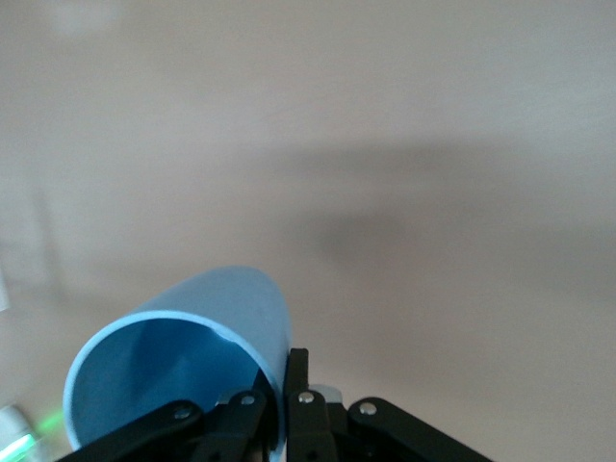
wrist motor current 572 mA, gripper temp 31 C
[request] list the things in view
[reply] A blue cup, a black gripper with metal screws, a whitish object with a green glow at the lower left, and a pale shiny surface behind them.
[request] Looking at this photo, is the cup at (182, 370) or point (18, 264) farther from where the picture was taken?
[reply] Point (18, 264).
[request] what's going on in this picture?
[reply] A black gripper has one finger inside a tilted blue cup and the other outside it, over a pale, blurry surface, with a green light glowing at the lower left.
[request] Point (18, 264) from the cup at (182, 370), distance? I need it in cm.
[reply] ~85.0 cm.
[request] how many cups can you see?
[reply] There is one cup.
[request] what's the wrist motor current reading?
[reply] 572 mA
